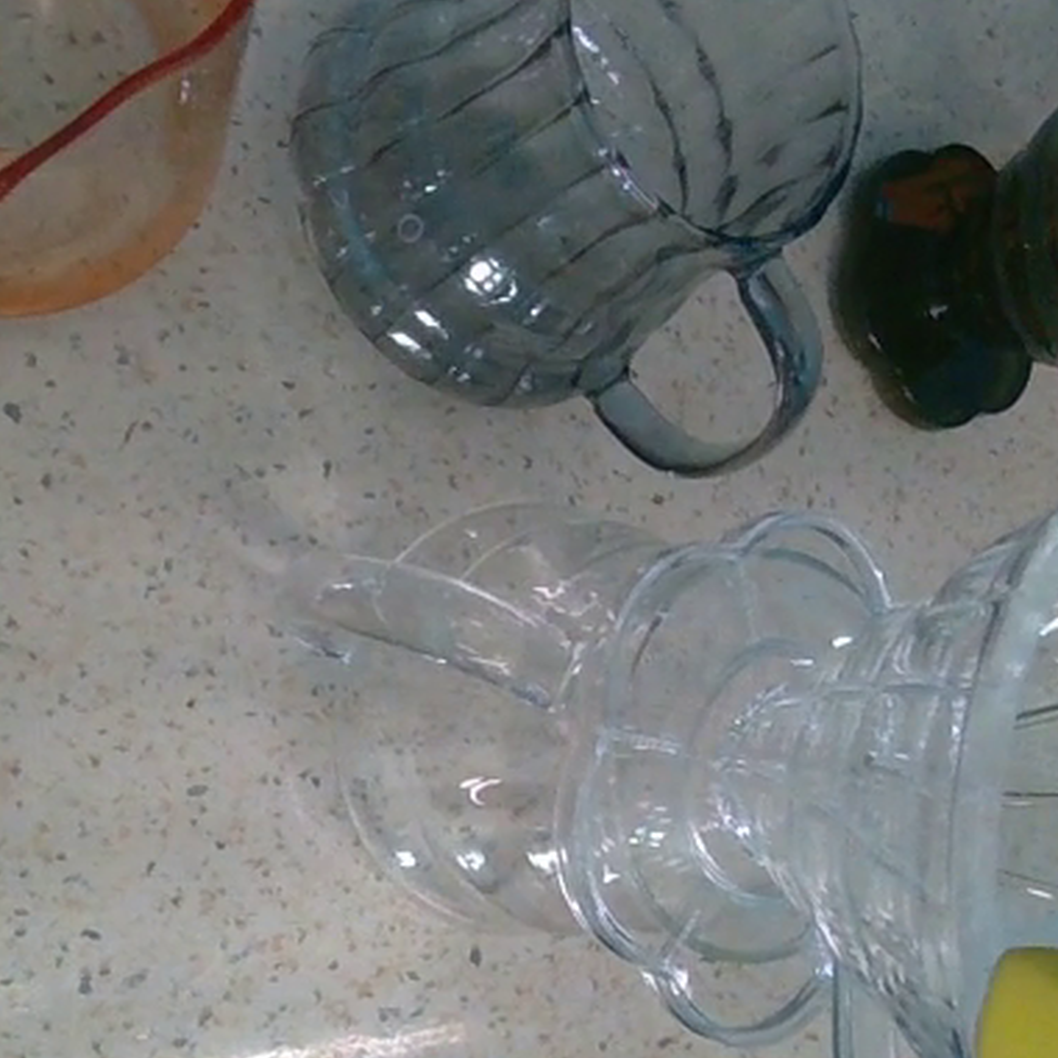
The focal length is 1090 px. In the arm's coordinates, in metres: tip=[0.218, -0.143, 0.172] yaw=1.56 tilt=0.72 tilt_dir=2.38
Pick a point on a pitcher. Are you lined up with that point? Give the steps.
Pitcher: pixel (552, 129)
Going straight down, the gripper lands at: (58, 776)
Offset right in the picture ≈ 0.067 m
Offset up in the picture ≈ 0.123 m
Picture right, in the arm's axes = (cos(yaw), sin(yaw)) = (cos(1.56), sin(1.56)) = (0.011, 1.000)
Picture up, in the arm's axes = (-sin(yaw), cos(yaw)) = (-1.000, 0.011)
Move = offset right * picture right + offset up * picture up = 0.067 * (0.011, 1.000) + 0.123 * (-1.000, 0.011) = (-0.122, 0.068) m
Target = tip + move = (0.218, -0.143) + (-0.122, 0.068) = (0.096, -0.075) m
Length of the move = sqrt((-0.122)^2 + 0.068^2) = 0.140 m
Lined up (within 0.02 m)? 0.140 >= 0.02, so no
